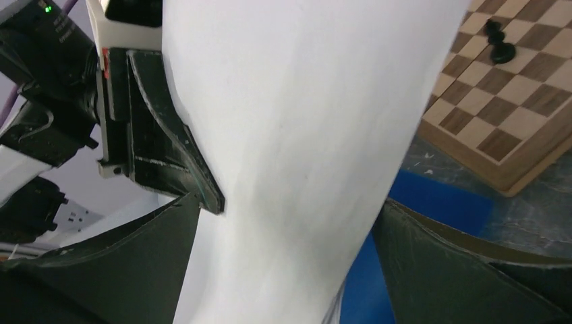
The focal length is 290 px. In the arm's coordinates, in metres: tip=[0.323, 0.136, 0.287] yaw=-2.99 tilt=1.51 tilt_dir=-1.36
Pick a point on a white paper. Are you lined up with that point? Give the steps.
White paper: at (282, 140)
Where the gripper would land if lowered vertically: (296, 203)
Offset right in the image ≈ 0.009 m, after correcting for the viewing angle (in raw pixels, the point is left of the landing spot)
Offset up in the image ≈ 0.026 m
Image right, in the arm's axes = (cos(yaw), sin(yaw)) = (cos(-2.99), sin(-2.99)) = (-0.989, -0.151)
Image up, in the arm's axes = (-sin(yaw), cos(yaw)) = (0.151, -0.989)
Move = offset right × image right + offset up × image up = 0.009 × (-0.989, -0.151) + 0.026 × (0.151, -0.989) = (-0.005, -0.027) m
New position = tip + move = (0.323, 0.136) + (-0.005, -0.027) = (0.318, 0.109) m
Length of the move = √((-0.005)² + (-0.027)²) = 0.027 m
Lined up (within 0.02 m)? 0.027 ≥ 0.02, so no
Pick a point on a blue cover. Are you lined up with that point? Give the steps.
Blue cover: at (449, 205)
Where the gripper would land if lowered vertically: (296, 203)
Offset right in the image ≈ 0.012 m
Offset up in the image ≈ 0.088 m
Image right, in the arm's axes = (cos(yaw), sin(yaw)) = (cos(-2.99), sin(-2.99)) = (-0.989, -0.151)
Image up, in the arm's axes = (-sin(yaw), cos(yaw)) = (0.151, -0.989)
Move = offset right × image right + offset up × image up = 0.012 × (-0.989, -0.151) + 0.088 × (0.151, -0.989) = (0.001, -0.089) m
New position = tip + move = (0.323, 0.136) + (0.001, -0.089) = (0.324, 0.047) m
Length of the move = √(0.001² + (-0.089)²) = 0.089 m
Lined up (within 0.02 m)? 0.089 ≥ 0.02, so no
